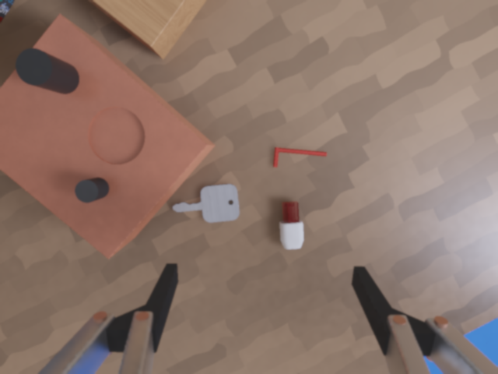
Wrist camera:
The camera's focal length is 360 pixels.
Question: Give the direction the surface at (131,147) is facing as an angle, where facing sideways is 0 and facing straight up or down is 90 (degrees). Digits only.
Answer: 90

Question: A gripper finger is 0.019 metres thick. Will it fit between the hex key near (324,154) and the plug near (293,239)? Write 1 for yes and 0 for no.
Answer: 1

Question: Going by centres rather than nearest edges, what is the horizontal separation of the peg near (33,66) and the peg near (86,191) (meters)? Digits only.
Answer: 0.068

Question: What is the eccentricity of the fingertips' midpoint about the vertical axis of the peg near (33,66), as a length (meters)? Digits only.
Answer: 0.154

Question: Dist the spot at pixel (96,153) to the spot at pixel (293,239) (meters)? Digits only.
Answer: 0.149

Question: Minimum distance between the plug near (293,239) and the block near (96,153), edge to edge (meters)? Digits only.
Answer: 0.067

